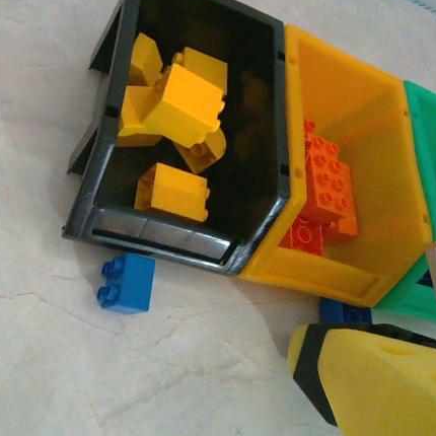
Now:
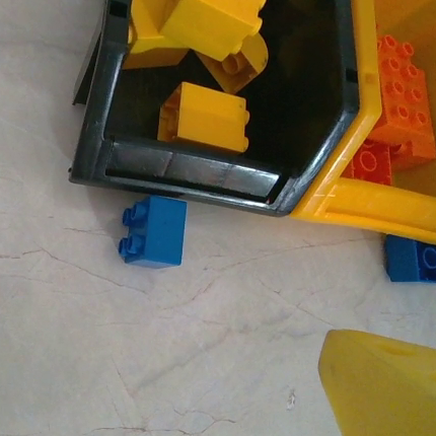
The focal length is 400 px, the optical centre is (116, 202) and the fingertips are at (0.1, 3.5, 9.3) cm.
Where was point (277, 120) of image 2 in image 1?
[231, 197]
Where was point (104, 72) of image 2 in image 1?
[99, 156]
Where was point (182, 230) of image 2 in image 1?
[150, 283]
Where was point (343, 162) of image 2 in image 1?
[278, 236]
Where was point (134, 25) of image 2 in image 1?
[122, 118]
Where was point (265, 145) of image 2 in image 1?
[221, 217]
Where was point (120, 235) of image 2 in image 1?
[99, 284]
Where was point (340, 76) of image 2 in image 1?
[276, 169]
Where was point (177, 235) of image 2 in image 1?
[147, 287]
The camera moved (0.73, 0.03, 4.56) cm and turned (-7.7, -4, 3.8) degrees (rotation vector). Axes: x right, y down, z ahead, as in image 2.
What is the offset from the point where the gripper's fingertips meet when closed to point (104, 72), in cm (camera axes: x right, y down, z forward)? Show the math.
Same point in image 1: (99, 156)
Lens distortion: small
With the camera's turn undone = (99, 156) rotated by (7.7, 4, -3.8) degrees = (122, 101)
Shift in y = 101 - 72 = 29 px
Pixels from centre = 101 - 202 = -101 px
Depth = (focal length * move down - pixels from centre * move ahead) / shift = (400 * 0.03 - (-101) * 4.56) / 29 = (12 - (-460.56)) / 29 = 472.56 / 29 = 16.3 cm
Right of the camera = (x - centre x) * depth / focal length = (104 - 116) * 16.3 / 400 = -0.5 cm
Down from the camera = (y - centre y) * depth / focal length = (72 - 202) * 16.3 / 400 = -5.3 cm
From the fingertips = (right, down, depth) - fingertips = (-0.5, -5.3, 16.3) - (0.1, 3.5, 9.3) = (-0.6, -8.8, 7.0) cm
Between the fingers? no
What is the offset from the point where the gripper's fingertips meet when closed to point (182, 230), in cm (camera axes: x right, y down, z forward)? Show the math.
Same point in image 1: (150, 283)
Lens distortion: small
With the camera's turn undone = (150, 283) rotated by (7.7, 4, -3.8) degrees = (181, 225)
Shift in y = 225 - 230 = -5 px, too small to triangulate
Depth by eye ≈ 19.3 cm
Right of the camera = (x - centre x) * depth / focal length = (182 - 116) * 19.3 / 400 = 3.2 cm
Down from the camera = (y - centre y) * depth / focal length = (230 - 202) * 19.3 / 400 = 1.4 cm
From the fingertips = (right, down, depth) - fingertips = (3.2, 1.4, 19.3) - (0.1, 3.5, 9.3) = (3.1, -2.1, 10.0) cm
Between the fingers? no
